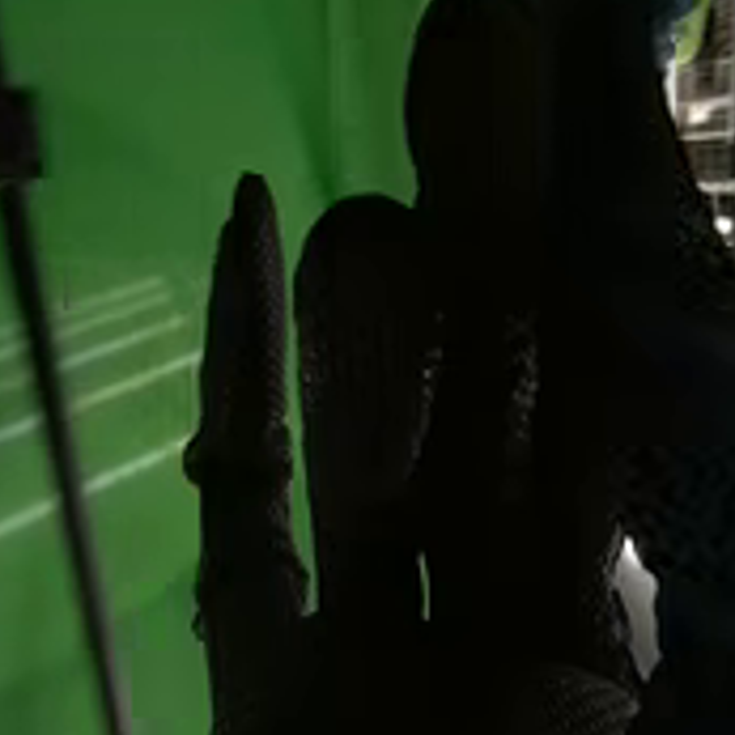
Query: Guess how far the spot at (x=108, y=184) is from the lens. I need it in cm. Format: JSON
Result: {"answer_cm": 103.9}
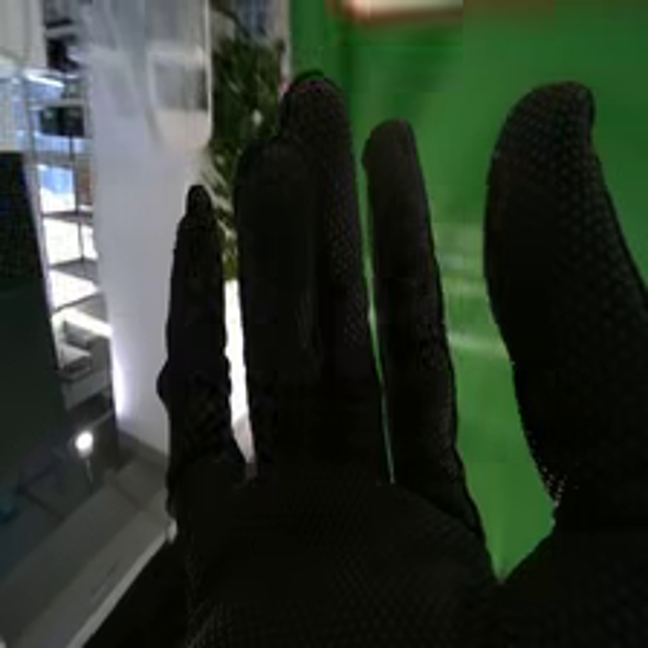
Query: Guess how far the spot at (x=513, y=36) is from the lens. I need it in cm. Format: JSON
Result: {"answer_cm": 97.6}
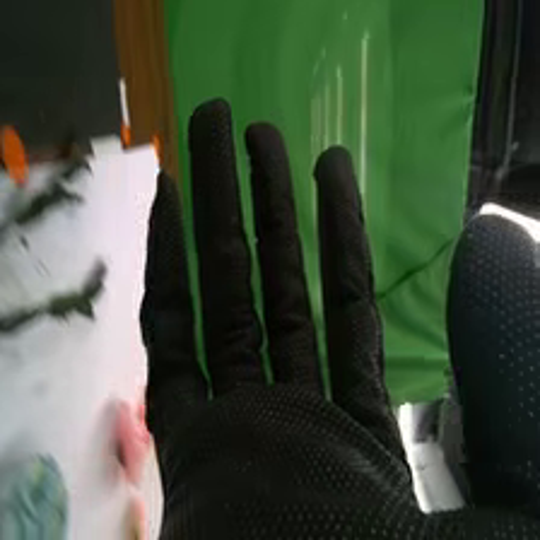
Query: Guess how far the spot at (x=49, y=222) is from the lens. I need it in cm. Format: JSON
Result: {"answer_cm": 19.4}
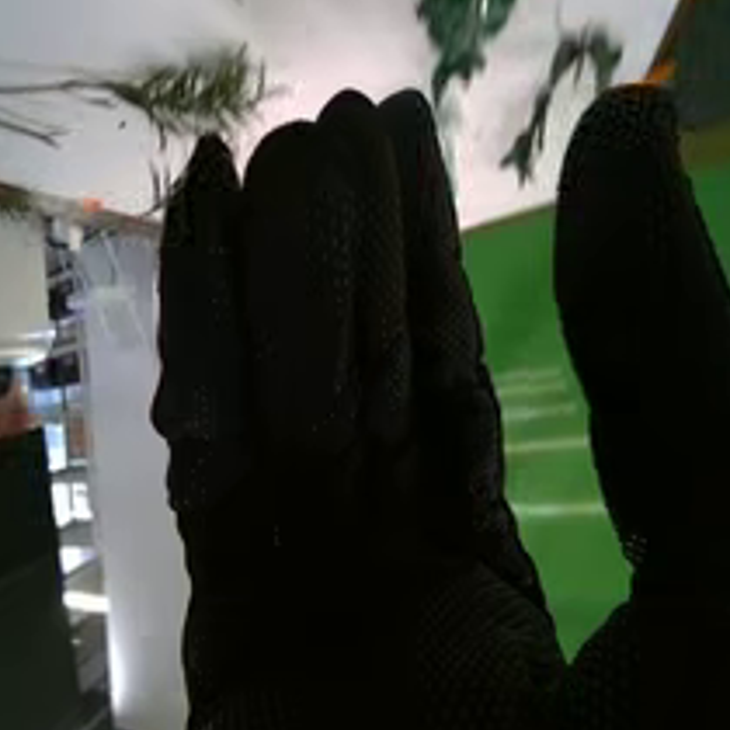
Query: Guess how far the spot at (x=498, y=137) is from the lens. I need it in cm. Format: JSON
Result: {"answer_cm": 23.2}
